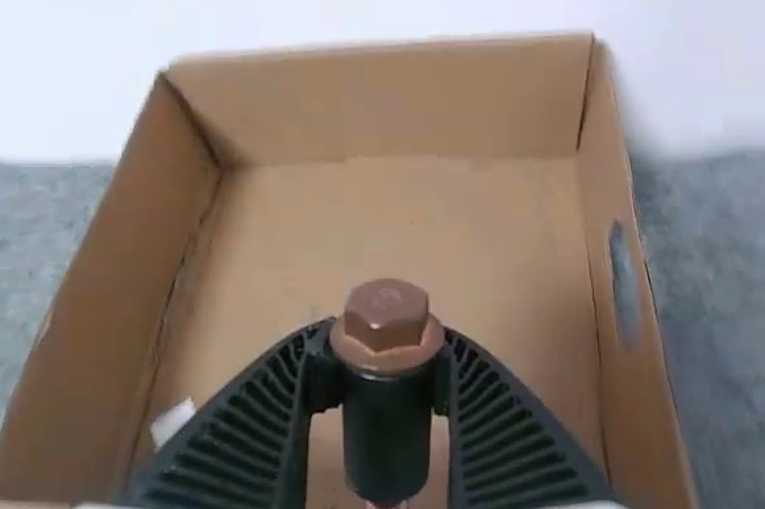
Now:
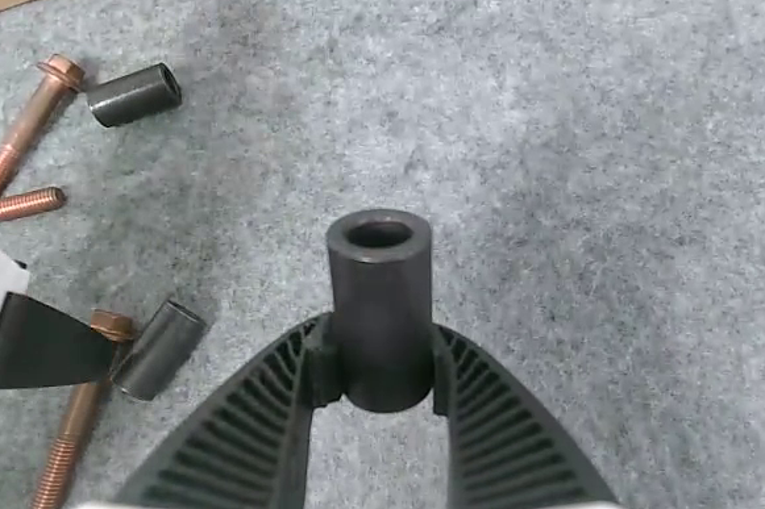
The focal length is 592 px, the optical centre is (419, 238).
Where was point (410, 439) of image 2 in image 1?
out of view
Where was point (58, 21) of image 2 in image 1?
out of view
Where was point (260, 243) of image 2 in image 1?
out of view
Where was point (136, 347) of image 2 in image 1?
out of view
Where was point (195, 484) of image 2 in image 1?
on the gripper
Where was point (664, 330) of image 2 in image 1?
out of view
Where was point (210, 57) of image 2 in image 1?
out of view
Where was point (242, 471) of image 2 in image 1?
on the gripper
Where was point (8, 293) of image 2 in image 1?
out of view
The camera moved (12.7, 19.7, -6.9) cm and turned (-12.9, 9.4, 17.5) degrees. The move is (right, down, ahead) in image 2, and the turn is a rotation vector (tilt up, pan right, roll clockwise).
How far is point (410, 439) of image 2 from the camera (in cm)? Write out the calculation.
Same point in image 1: out of view, so can't triangulate
Depth by eye ≈ 21.3 cm
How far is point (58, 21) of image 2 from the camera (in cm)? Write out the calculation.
Same point in image 1: out of view, so can't triangulate
Depth by eye ≈ 28.9 cm
